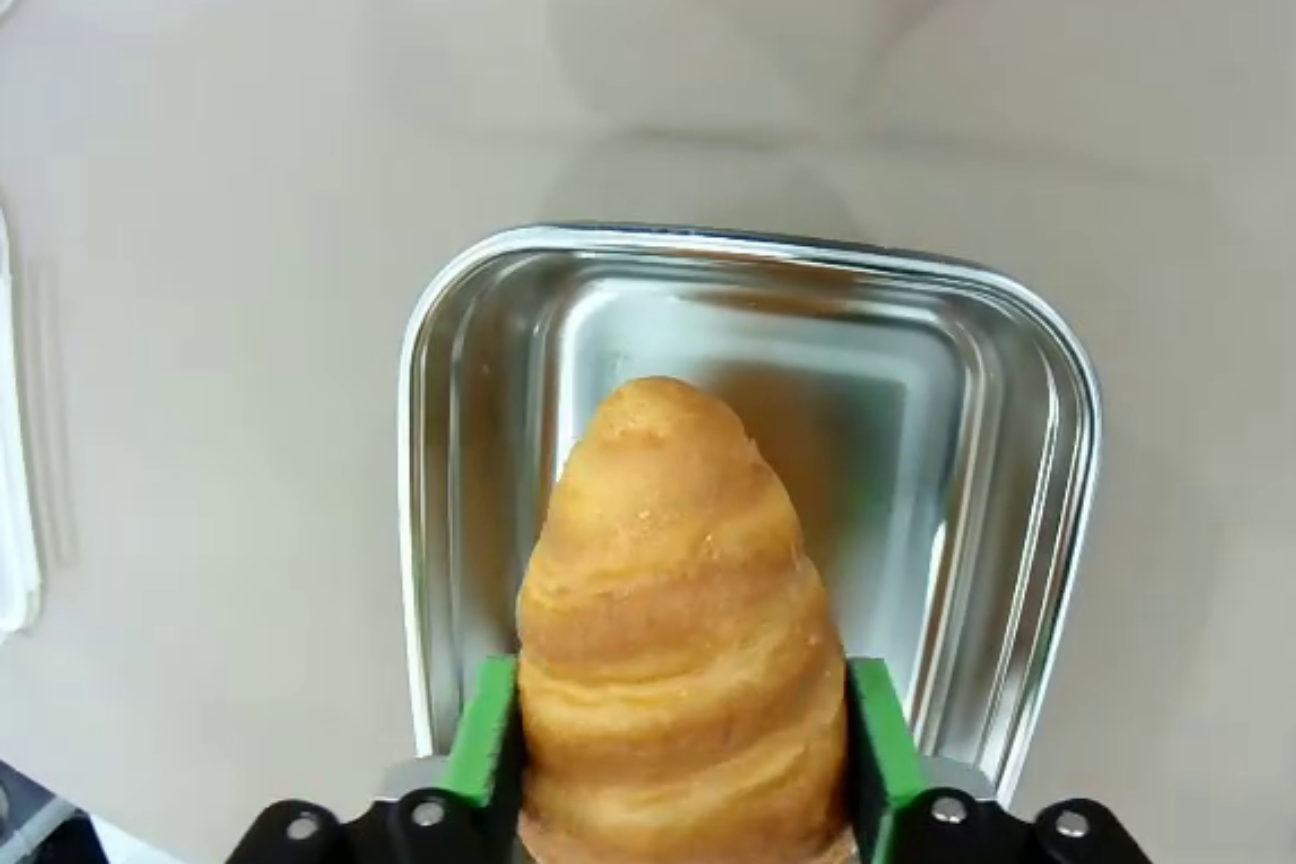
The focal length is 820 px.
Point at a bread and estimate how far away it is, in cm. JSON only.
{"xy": [681, 663], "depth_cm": 10.8}
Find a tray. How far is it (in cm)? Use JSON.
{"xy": [917, 396], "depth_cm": 18.1}
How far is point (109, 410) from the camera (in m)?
0.23
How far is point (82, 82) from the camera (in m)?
0.20
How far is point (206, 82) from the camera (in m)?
0.19
